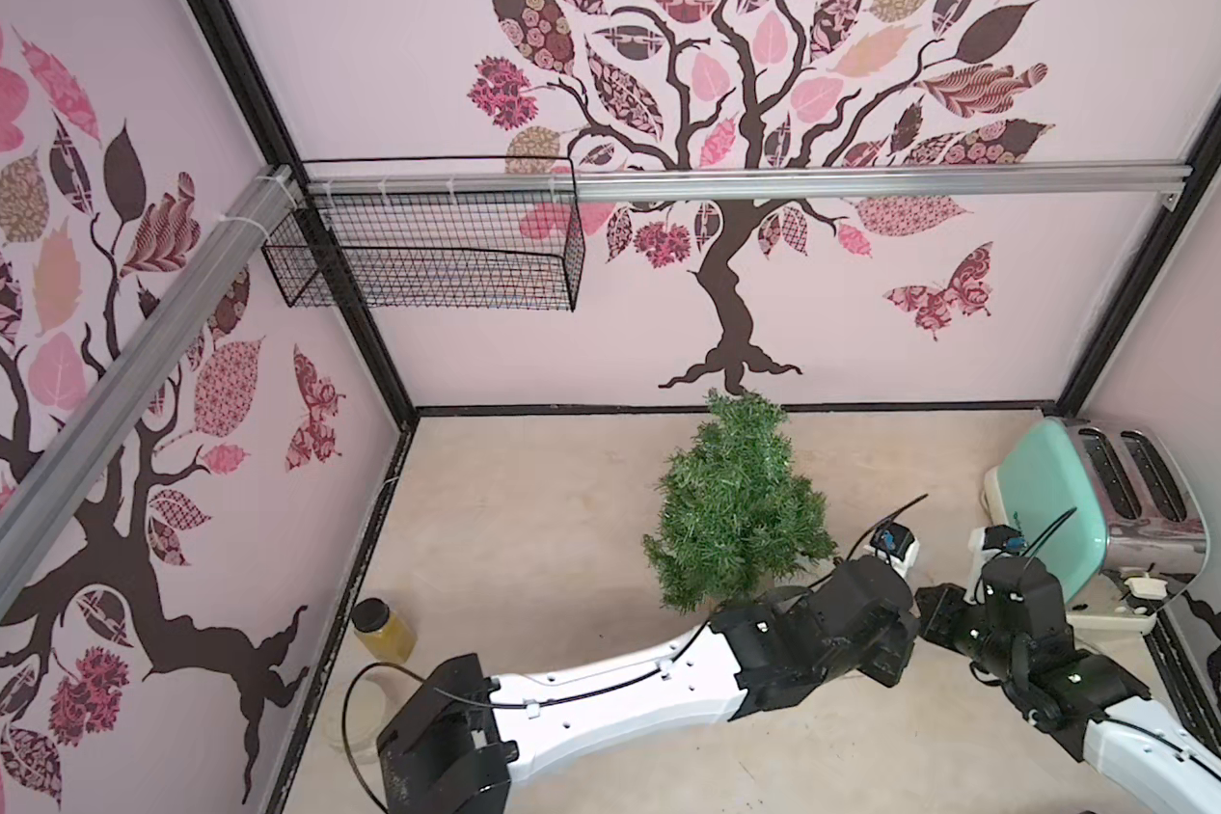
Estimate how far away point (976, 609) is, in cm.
73.6
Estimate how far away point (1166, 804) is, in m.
0.52
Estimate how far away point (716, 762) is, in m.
0.86
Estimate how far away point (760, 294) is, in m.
1.12
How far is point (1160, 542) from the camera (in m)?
1.01
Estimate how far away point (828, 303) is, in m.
1.15
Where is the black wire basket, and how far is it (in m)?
(535, 256), 0.839 m
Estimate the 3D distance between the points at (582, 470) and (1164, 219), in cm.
94.3
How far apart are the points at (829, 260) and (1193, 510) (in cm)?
59.9
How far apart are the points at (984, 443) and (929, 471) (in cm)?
11.9
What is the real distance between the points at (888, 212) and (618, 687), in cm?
82.2
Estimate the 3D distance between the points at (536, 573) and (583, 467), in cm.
21.5
